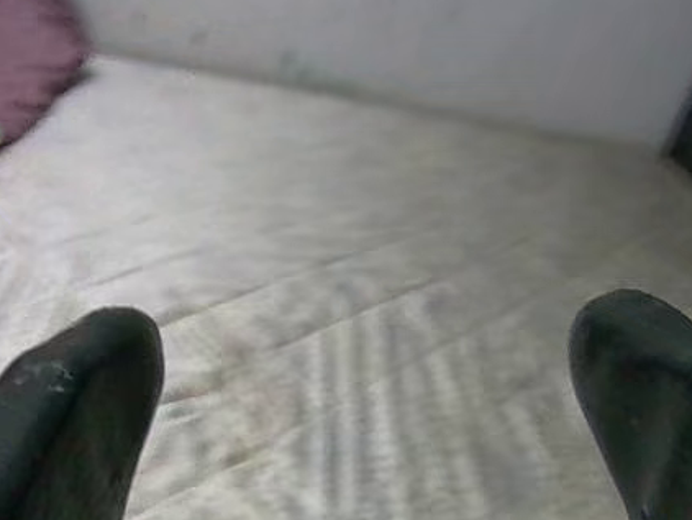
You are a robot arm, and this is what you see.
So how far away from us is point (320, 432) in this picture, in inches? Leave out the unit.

24.2

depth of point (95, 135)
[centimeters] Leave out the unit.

104.0

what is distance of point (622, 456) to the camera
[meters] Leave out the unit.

0.087

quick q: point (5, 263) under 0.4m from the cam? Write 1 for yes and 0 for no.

0

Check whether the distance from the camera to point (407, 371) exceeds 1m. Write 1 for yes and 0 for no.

0

